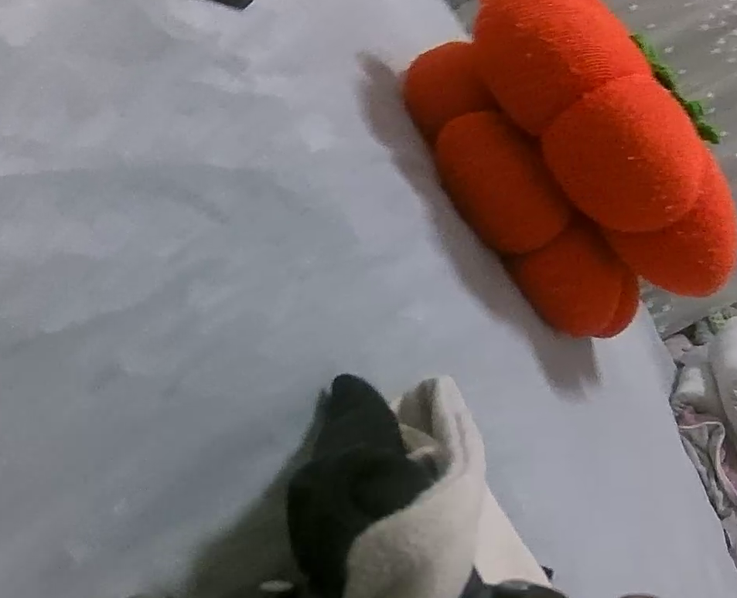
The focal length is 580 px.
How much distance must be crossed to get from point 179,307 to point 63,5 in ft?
0.58

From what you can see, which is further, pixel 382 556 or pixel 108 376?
pixel 108 376

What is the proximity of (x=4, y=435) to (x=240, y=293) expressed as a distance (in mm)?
113

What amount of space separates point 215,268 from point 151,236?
0.095 ft

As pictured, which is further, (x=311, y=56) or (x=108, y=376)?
(x=311, y=56)

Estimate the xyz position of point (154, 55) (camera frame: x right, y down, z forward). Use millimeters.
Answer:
(-106, -128, 263)

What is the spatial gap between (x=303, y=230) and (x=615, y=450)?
41.8 centimetres

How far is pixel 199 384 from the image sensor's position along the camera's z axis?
0.18 metres

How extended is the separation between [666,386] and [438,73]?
0.87 m

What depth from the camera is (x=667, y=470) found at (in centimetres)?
70.1

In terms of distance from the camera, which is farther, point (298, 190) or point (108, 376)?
point (298, 190)

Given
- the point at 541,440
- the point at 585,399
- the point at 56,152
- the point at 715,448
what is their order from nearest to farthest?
the point at 56,152, the point at 541,440, the point at 585,399, the point at 715,448

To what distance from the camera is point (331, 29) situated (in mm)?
521

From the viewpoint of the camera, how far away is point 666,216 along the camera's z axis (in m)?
0.41

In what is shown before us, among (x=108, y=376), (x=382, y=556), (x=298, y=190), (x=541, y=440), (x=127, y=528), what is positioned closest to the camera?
(x=382, y=556)

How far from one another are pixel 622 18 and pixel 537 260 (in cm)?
216.3

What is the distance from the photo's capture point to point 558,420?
0.44 metres

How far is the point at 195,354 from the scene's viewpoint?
7.29 inches

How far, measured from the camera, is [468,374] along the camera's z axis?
13.54 inches

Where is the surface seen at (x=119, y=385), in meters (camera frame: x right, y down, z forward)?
(-0.072, 0.022, 0.156)

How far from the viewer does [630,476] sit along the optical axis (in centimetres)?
53.4

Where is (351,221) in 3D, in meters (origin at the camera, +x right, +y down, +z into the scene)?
(-0.010, -0.044, 0.326)

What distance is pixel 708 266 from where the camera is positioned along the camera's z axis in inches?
17.07
